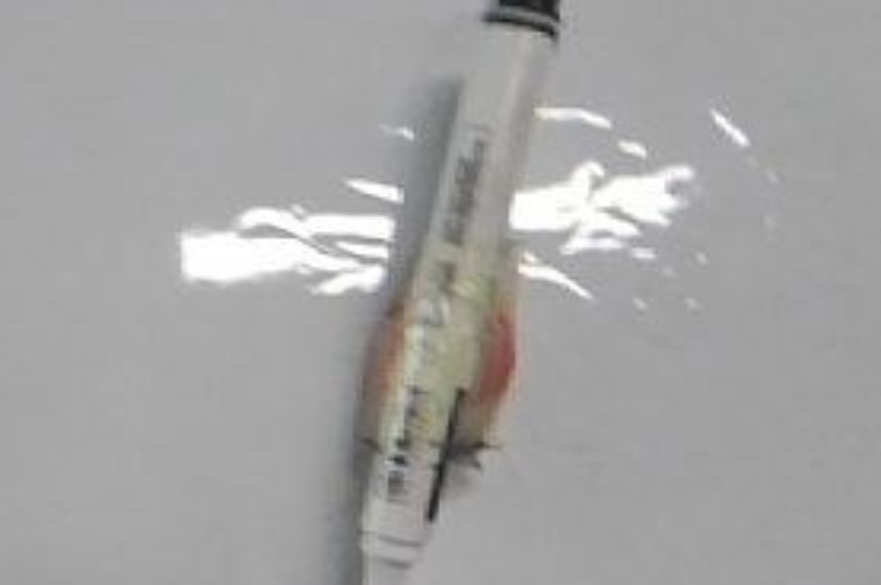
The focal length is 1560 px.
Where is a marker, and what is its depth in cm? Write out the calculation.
Pixel: (443, 367)
Edges: (397, 303), (515, 341)
Span in the image = sqrt((515 - 397)**2 + (341 - 303)**2) = 124 px
Real span ~ 2.6 cm
Depth = focal length * real span / span in the image = 1560 * 2.6 / 124 = 32.7 cm
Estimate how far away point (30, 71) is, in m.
0.316
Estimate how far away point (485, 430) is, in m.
0.321
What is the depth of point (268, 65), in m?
0.321
